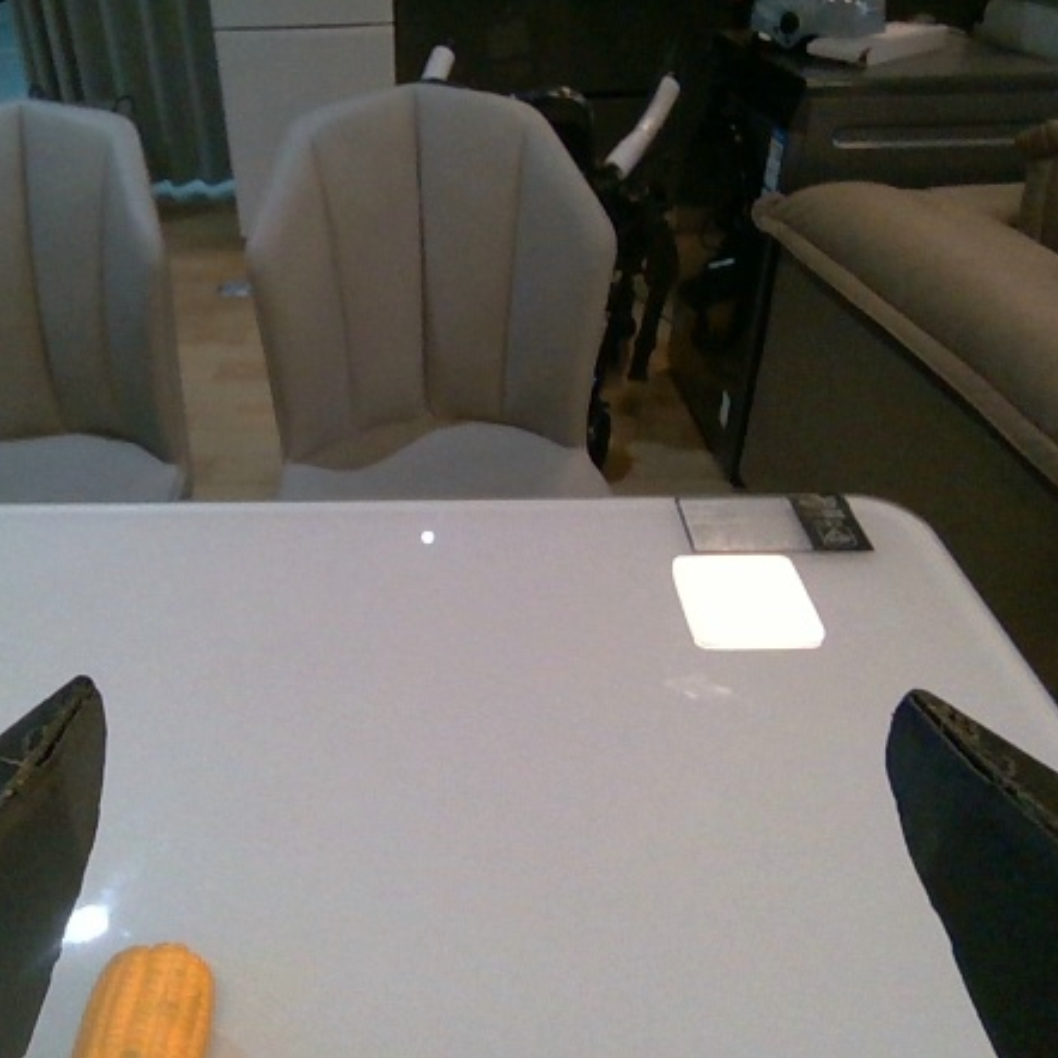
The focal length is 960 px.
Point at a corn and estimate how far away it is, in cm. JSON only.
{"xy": [147, 1018], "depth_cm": 36.9}
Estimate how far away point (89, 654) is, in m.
0.66
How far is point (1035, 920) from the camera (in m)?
0.08
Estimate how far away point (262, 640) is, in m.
0.67
